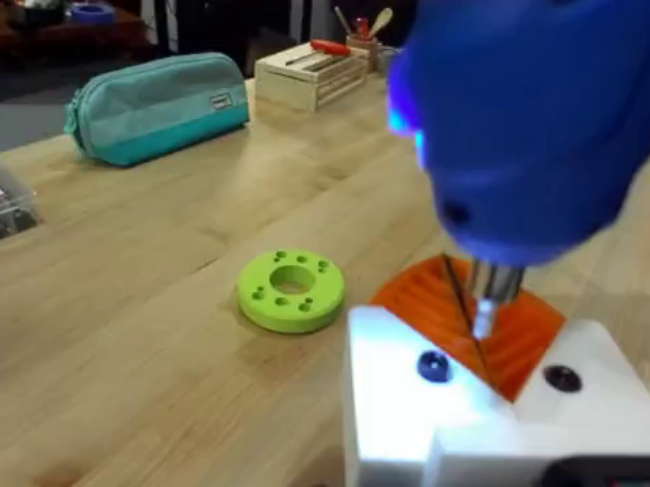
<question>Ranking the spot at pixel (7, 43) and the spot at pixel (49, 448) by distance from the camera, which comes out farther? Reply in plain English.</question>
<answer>Between the spot at pixel (7, 43) and the spot at pixel (49, 448), the one lying at greater depth is the spot at pixel (7, 43).</answer>
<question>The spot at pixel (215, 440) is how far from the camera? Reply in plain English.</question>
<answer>From the viewpoint of this photo, the spot at pixel (215, 440) is 12.0 inches away.</answer>
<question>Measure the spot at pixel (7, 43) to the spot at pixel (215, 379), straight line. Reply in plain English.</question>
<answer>In the real scene, the spot at pixel (7, 43) and the spot at pixel (215, 379) are separated by 51.3 inches, point to point.</answer>
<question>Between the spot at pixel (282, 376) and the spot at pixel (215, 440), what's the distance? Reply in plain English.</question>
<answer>The distance from the spot at pixel (282, 376) to the spot at pixel (215, 440) is 2.5 inches.</answer>
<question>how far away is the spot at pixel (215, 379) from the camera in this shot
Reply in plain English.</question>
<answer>The camera's distance to the spot at pixel (215, 379) comes out to 13.4 inches.</answer>
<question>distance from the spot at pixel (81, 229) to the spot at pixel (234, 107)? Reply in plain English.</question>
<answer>The vector from the spot at pixel (81, 229) to the spot at pixel (234, 107) has a length of 10.6 inches.</answer>
